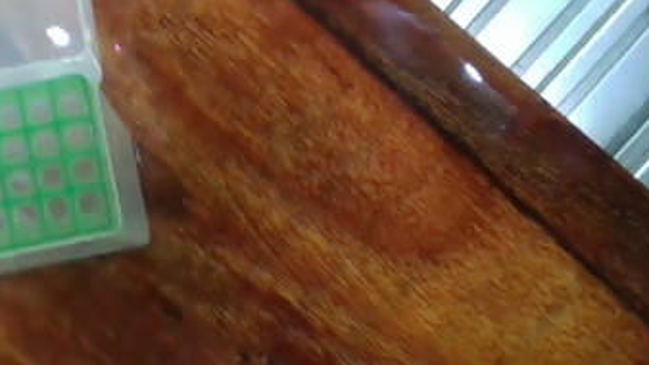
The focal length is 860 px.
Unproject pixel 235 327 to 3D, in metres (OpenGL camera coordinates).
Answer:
(-0.043, -0.069, -0.409)

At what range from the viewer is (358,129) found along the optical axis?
1.397 ft

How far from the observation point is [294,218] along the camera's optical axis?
418mm

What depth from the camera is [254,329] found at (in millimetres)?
409

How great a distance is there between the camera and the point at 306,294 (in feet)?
1.35

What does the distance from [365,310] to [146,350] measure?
10.7 cm

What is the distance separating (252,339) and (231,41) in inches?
5.77

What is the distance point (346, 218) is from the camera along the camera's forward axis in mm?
419

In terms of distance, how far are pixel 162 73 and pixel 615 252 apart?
0.765 feet

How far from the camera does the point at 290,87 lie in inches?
16.86

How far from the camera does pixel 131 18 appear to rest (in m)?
0.43

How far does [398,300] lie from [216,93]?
13.4cm

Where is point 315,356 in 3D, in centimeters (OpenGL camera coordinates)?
(-0.4, -8.2, -40.8)

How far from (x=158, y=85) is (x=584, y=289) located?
0.23 meters

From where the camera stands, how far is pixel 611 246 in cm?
42.2

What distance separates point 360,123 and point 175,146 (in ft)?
0.30

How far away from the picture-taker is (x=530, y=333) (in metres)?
0.41

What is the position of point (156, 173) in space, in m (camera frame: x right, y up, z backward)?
(-0.082, 0.004, -0.420)
